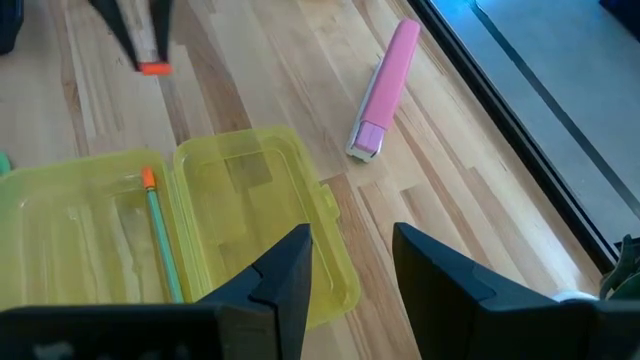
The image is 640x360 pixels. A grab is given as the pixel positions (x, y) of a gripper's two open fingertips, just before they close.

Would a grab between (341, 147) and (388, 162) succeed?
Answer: No

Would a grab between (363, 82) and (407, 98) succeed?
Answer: Yes

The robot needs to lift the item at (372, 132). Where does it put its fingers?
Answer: [[365, 82], [406, 98]]

